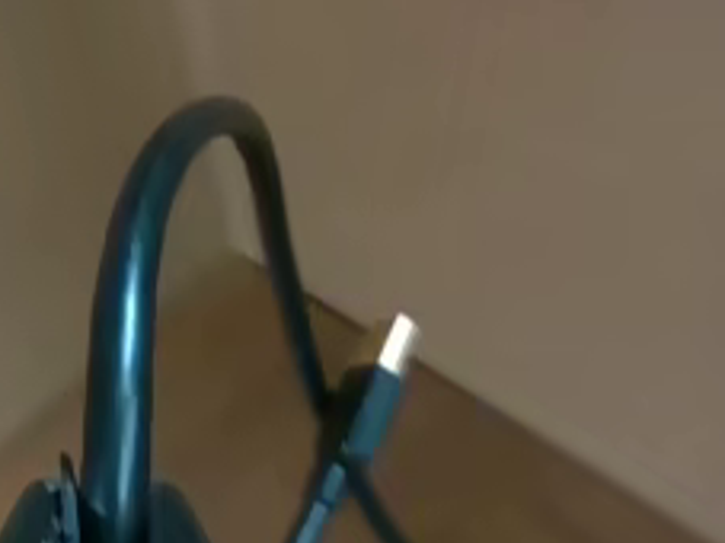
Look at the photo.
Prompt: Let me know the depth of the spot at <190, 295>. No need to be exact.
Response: Roughly 775 mm

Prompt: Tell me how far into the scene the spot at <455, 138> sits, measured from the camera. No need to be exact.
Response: Roughly 532 mm

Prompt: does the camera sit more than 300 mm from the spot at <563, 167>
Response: Yes

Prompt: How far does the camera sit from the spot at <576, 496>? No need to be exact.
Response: Roughly 675 mm

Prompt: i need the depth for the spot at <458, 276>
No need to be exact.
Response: Roughly 607 mm

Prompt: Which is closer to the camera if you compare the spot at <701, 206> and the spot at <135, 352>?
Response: The spot at <135, 352>

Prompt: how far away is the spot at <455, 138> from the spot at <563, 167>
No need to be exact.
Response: Roughly 58 mm

